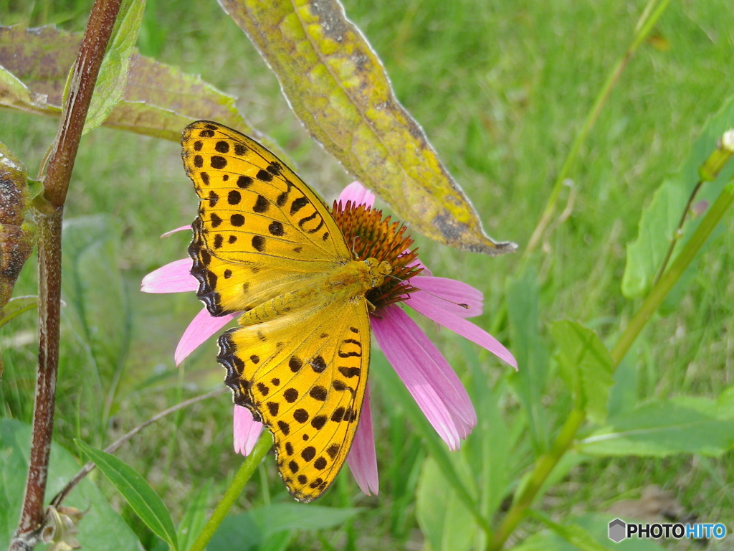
### how far apart the spiky flower disc at pixel (x=379, y=248) and the pink petal at pixel (x=426, y=374)
Straight-line distance, the spiky flower disc at pixel (x=379, y=248) to the pink petal at pixel (x=426, y=374): 2.8 cm.

### I need to know: is the butterfly over 9 cm from the camera? Reply YES or NO.
YES

### Depth estimate for the spiky flower disc, please.
The spiky flower disc appears at a camera distance of 19.5 cm.

